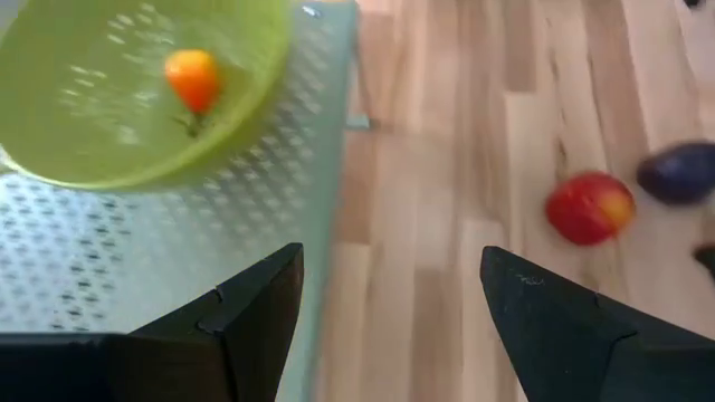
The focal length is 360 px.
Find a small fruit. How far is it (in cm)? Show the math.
Position in the image: (589, 204)
Opposite edges: (563, 235), (617, 181)
Size in the image = √((617 − 563)² + (235 − 181)²) = 76 px
True size ≈ 5.9 cm
Distance = focal length × true size ÷ size in the image = 360 × 5.9 ÷ 76 = 27.9 cm
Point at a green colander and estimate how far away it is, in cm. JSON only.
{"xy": [95, 117], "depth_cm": 20.3}
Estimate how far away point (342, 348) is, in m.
0.320
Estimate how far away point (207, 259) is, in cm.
20.0
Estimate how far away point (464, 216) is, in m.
0.346
